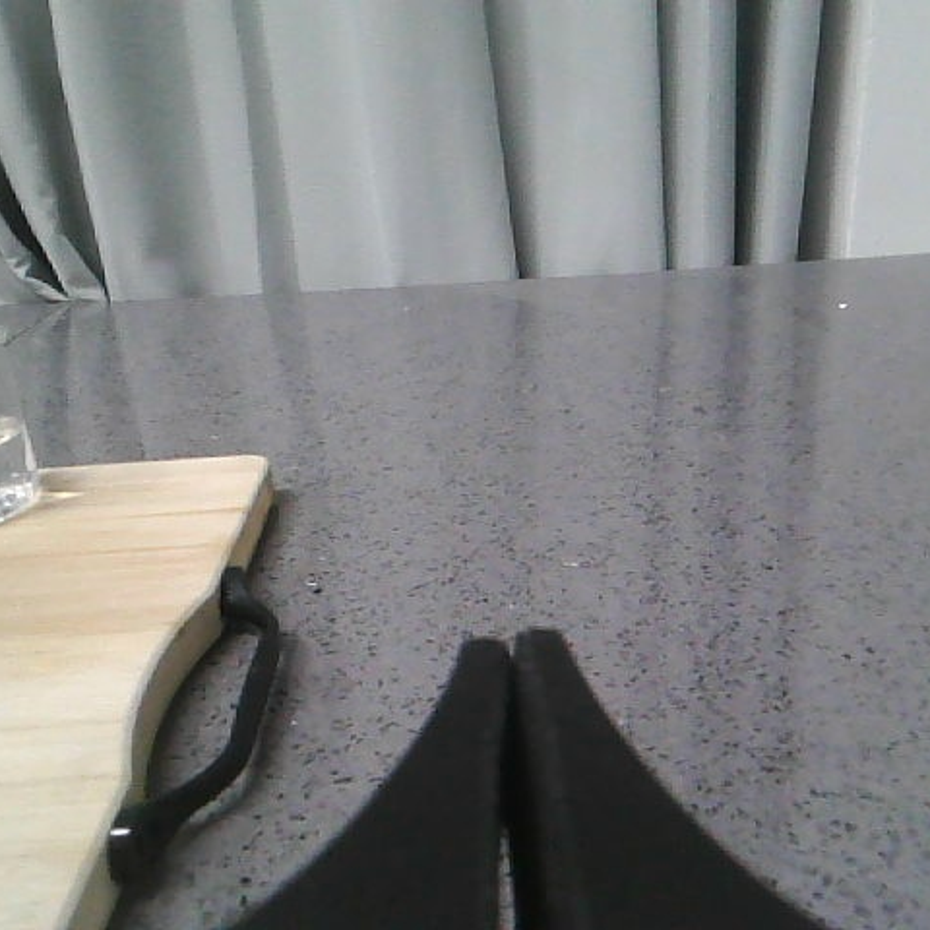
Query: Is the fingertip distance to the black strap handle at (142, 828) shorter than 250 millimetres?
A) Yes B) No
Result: A
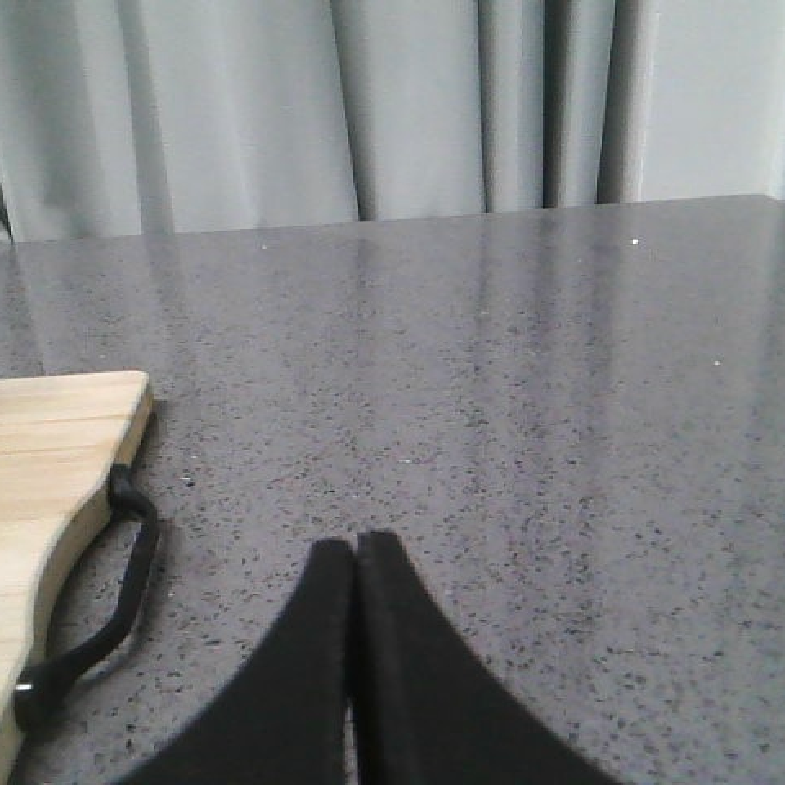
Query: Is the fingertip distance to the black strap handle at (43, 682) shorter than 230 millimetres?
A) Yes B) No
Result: A
